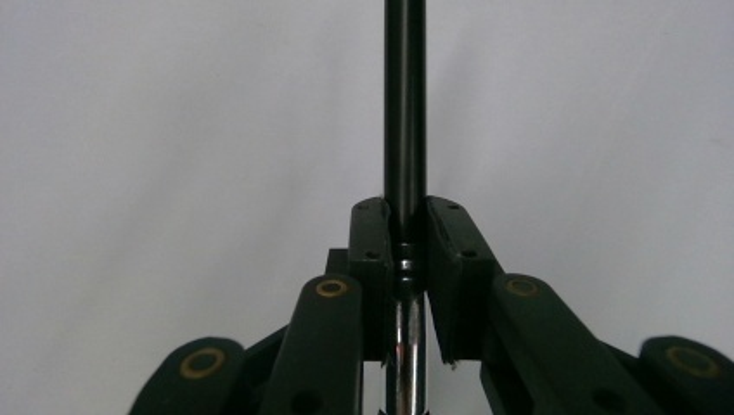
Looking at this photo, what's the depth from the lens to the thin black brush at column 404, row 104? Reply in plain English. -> 8.7 centimetres, roughly.
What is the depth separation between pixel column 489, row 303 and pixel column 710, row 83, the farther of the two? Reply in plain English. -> The gap is 9.0 centimetres.
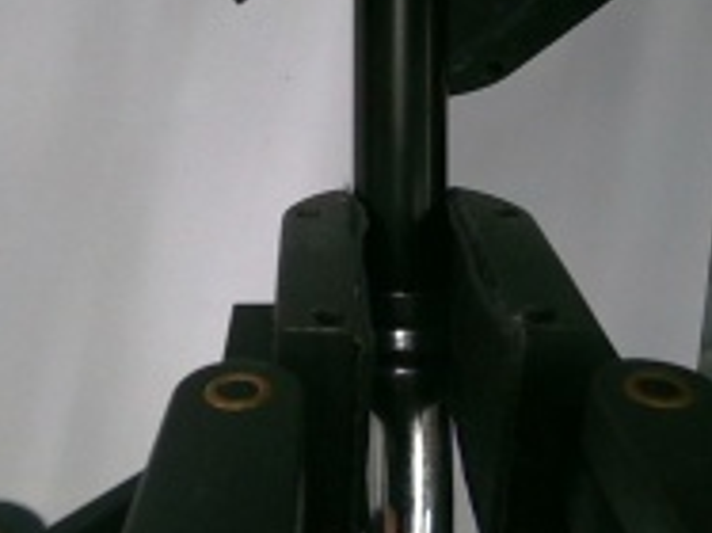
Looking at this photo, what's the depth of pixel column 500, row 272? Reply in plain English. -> 8.1 centimetres, roughly.
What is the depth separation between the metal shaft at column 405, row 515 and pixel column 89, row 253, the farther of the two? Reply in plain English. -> The gap is 9.1 centimetres.
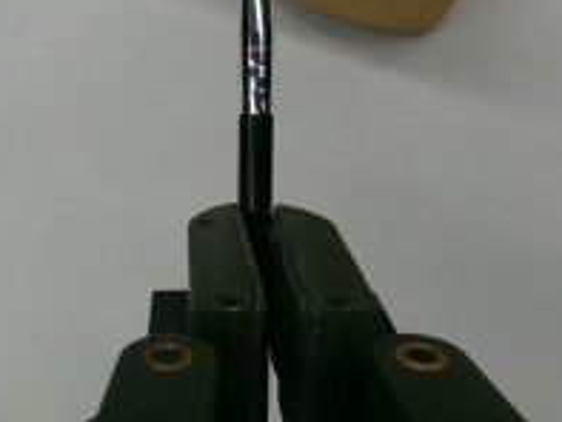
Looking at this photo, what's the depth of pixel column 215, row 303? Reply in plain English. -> 8.0 centimetres, roughly.
